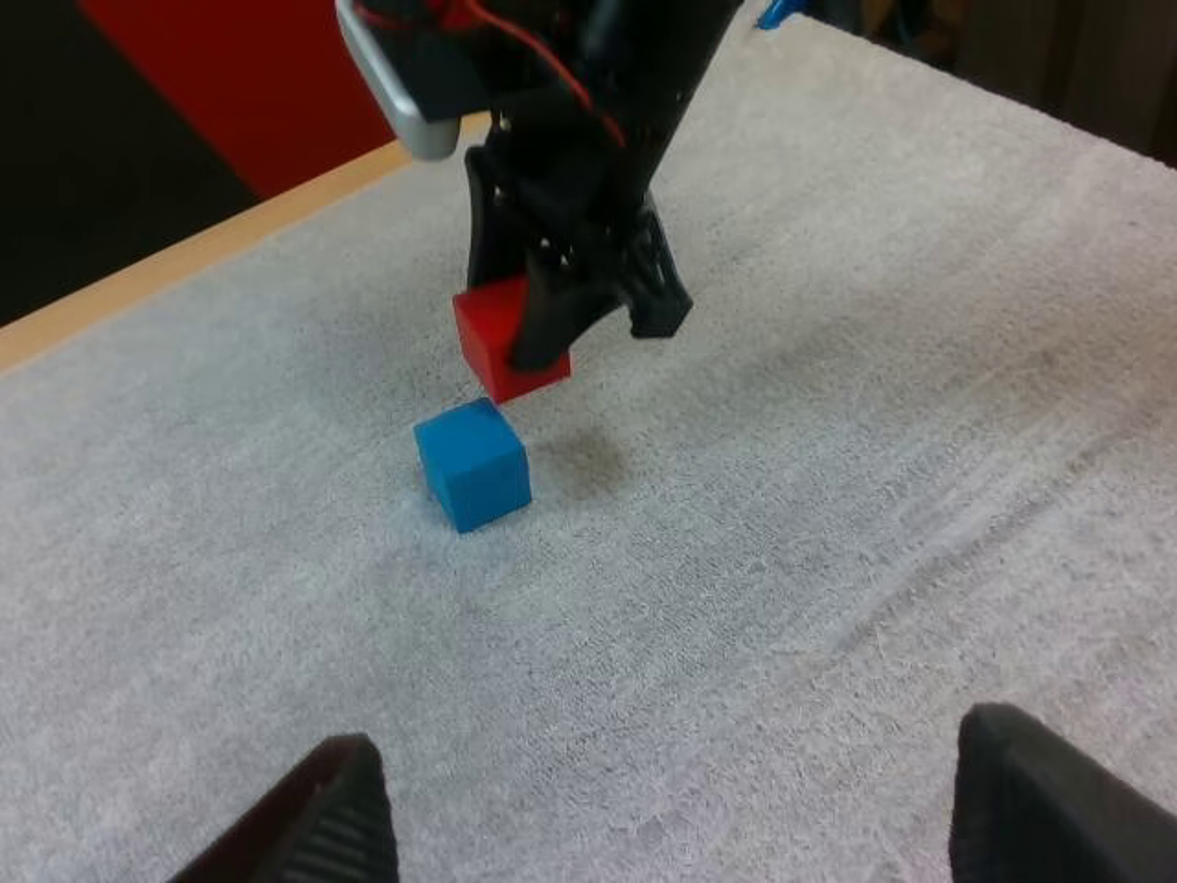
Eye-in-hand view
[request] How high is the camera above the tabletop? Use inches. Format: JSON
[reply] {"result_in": 15.3}
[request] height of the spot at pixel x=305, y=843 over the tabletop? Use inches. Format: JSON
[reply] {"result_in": 12.3}
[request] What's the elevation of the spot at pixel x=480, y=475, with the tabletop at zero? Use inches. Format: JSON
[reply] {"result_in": 1.3}
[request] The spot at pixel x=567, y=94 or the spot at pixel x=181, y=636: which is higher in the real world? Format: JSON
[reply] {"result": "spot at pixel x=567, y=94"}
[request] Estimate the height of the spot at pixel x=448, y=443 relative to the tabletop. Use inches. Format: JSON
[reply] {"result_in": 1.6}
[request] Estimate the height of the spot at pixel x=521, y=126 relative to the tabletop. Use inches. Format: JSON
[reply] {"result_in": 7.2}
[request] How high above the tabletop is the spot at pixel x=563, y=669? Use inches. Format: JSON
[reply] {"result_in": 0.0}
